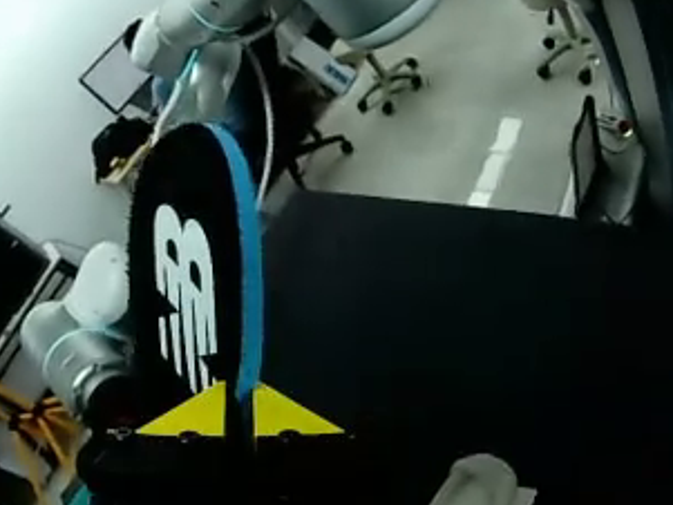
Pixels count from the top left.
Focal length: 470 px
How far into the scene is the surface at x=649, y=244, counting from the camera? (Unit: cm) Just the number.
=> 51.6
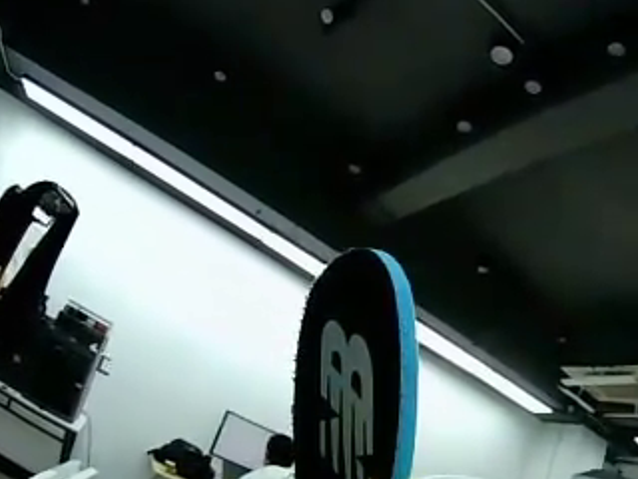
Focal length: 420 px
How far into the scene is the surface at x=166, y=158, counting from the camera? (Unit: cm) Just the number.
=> 286.1
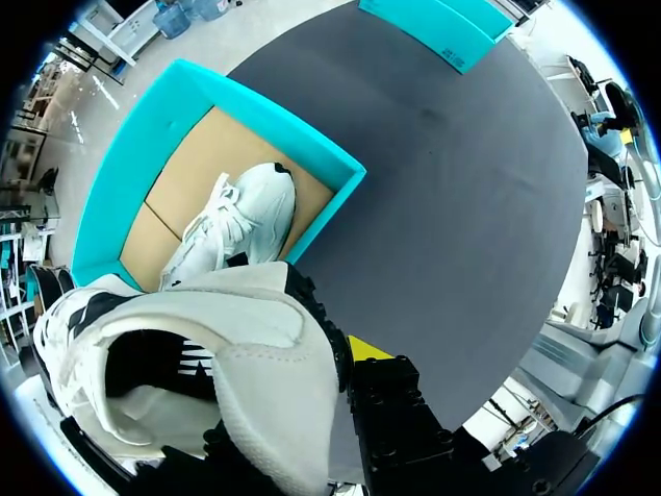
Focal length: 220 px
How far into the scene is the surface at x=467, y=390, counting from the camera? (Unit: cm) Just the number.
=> 37.5
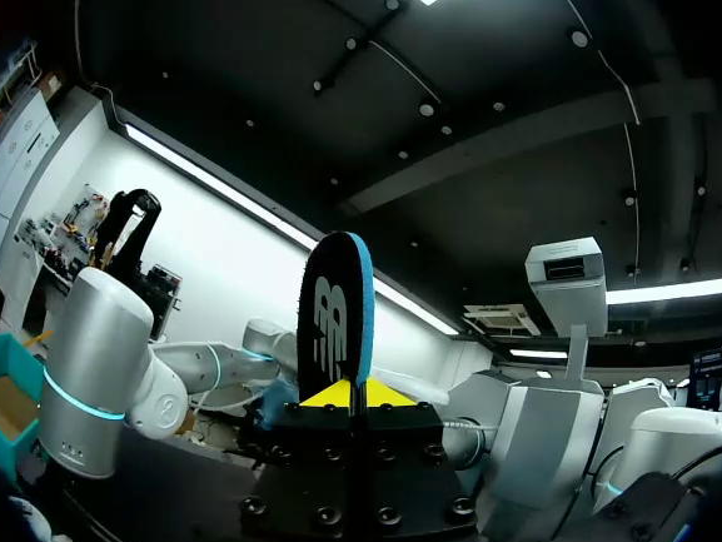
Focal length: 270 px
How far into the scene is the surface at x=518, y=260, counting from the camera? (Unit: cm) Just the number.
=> 313.0
